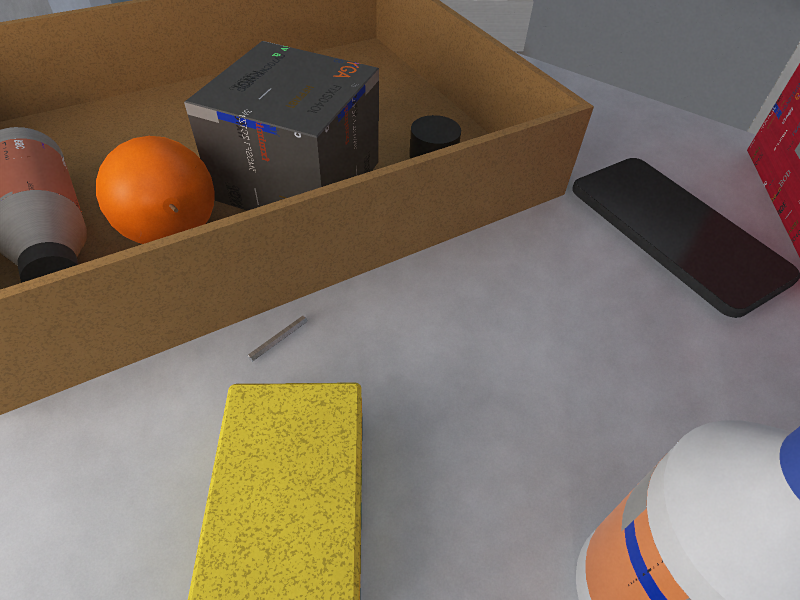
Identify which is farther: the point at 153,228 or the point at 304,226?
the point at 153,228

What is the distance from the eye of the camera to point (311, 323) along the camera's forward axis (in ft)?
1.103

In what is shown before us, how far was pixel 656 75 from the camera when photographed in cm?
219.6

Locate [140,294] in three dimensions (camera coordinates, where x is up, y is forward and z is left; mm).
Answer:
(3, 282, 134)

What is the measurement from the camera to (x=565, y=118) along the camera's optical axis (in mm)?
363

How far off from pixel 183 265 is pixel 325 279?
3.63 inches

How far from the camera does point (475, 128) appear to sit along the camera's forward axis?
1.565 ft

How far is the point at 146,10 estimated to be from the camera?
1.498ft

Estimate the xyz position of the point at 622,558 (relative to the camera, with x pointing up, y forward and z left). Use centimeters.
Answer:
(-9.4, 20.0, -8.1)

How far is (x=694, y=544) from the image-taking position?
0.160 metres

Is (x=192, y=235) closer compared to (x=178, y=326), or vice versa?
(x=192, y=235)

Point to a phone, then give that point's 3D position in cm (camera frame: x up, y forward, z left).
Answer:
[687, 237], at (4.4, 38.8, -20.3)

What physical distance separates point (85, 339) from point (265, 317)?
9.7 centimetres

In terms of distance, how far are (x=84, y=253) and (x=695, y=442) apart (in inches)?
14.38

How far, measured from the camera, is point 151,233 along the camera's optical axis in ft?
1.099

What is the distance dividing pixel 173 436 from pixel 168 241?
0.331 feet

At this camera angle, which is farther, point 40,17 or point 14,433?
point 40,17

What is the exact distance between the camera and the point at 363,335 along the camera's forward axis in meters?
0.332
